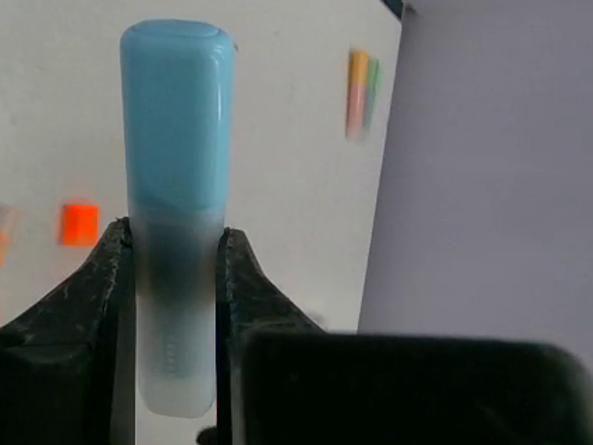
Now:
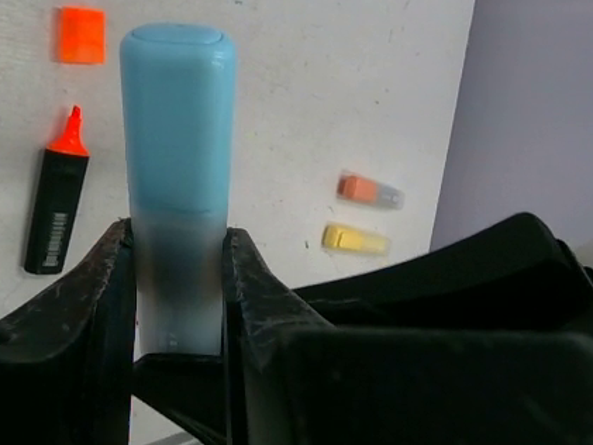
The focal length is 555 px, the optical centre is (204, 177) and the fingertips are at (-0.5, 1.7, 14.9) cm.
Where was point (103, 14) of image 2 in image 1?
[98, 208]
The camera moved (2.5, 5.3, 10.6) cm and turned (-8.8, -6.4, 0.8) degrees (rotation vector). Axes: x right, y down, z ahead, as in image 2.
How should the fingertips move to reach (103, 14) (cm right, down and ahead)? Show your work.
Same point in image 1: (98, 208)
Lens distortion: small
Corrected for the turn = (98, 208) rotated by (8.8, 6.4, -0.8) degrees = (161, 124)
Parallax in y = 124 - 14 = 110 px
Pixels from centre = 124 - 177 = -53 px
Depth = (focal length * move down - pixels from centre * move ahead) / parallax = (555 * 5.3 - (-53) * 10.6) / 110 = (2941.5 - (-561.8)) / 110 = 3503.3 / 110 = 31.8 cm
Right of the camera = (x - centre x) * depth / focal length = (103 - 204) * 31.8 / 555 = -5.8 cm
Down from the camera = (y - centre y) * depth / focal length = (14 - 177) * 31.8 / 555 = -9.3 cm
Offset = (right, down, depth) - fingertips = (-5.8, -9.3, 31.8) - (-0.5, 1.7, 14.9) = (-5.3, -11.0, 16.9) cm
Between the fingers? no
